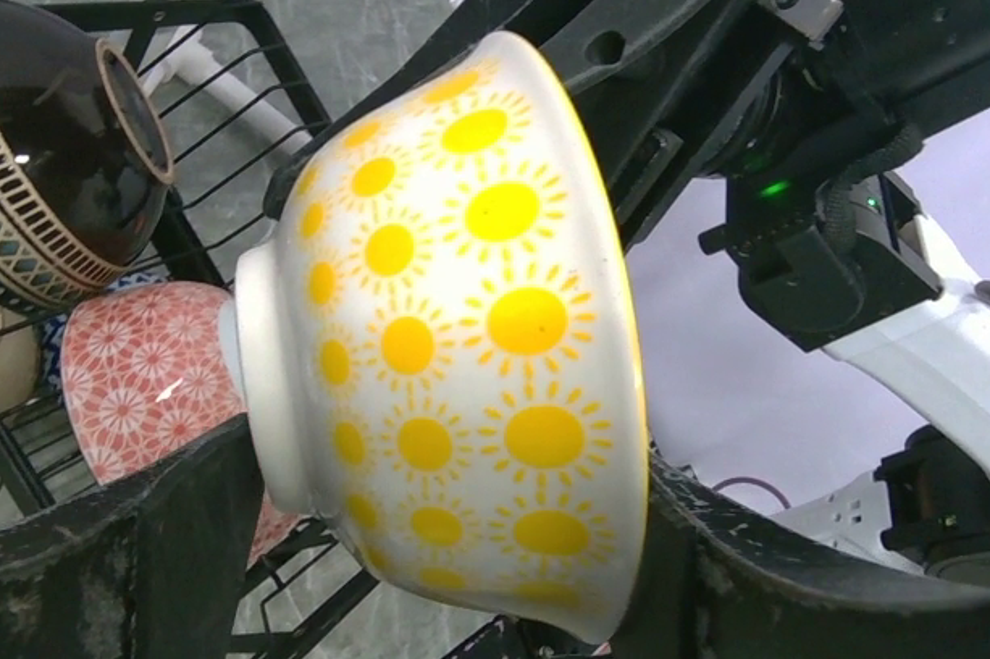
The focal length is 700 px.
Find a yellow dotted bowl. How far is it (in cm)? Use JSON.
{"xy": [440, 327], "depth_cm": 9.7}
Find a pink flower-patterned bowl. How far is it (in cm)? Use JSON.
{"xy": [151, 338], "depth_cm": 22.3}
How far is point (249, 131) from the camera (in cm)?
63.9
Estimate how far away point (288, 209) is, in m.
0.123
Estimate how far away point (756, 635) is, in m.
0.063
